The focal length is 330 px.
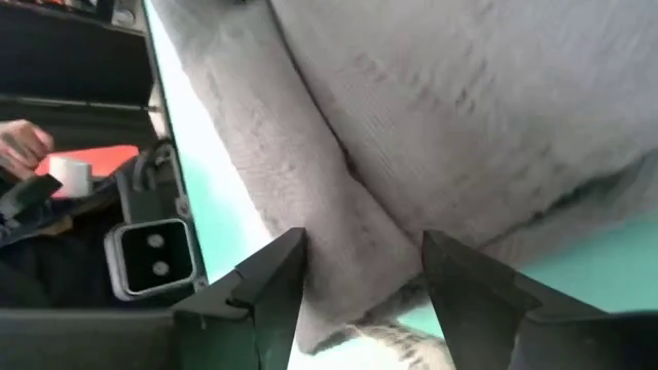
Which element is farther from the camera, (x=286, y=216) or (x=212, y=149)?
(x=212, y=149)

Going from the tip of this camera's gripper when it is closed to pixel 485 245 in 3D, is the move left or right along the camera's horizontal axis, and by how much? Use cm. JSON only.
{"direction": "right", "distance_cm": 3.8}

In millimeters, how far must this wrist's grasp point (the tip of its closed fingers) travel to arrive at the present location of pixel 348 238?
5

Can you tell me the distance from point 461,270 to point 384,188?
44 mm

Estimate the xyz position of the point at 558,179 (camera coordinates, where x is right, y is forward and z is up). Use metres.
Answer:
(0.062, 0.090, 0.002)

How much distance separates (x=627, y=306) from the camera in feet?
0.271

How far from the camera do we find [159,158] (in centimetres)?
25.5

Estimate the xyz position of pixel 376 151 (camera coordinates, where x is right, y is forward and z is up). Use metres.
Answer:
(0.016, 0.117, 0.012)

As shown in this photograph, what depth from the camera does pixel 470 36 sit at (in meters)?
0.101

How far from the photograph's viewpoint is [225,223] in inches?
8.18

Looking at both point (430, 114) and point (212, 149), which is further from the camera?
point (212, 149)

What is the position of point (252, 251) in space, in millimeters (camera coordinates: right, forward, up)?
(-45, 191, -37)

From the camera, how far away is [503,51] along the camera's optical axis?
0.314 ft

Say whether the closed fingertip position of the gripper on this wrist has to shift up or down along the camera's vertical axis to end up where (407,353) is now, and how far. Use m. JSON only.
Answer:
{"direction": "down", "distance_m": 0.044}

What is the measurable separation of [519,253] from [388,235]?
3.9 cm

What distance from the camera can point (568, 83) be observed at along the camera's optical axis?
0.087 m

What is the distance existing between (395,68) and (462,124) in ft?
0.101

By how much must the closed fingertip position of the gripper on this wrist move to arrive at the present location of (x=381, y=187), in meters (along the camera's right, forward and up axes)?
(0.007, 0.007, 0.018)

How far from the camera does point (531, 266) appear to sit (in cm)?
9.7

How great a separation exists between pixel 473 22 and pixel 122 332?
0.113 metres

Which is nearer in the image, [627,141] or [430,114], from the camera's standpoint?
[627,141]

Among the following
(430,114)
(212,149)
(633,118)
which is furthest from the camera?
(212,149)

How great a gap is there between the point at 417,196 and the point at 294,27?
0.273ft

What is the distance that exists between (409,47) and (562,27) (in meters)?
0.043

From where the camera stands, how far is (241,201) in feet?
0.642

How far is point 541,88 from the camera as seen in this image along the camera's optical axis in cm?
9.0

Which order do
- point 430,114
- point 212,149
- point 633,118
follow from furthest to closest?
point 212,149, point 430,114, point 633,118
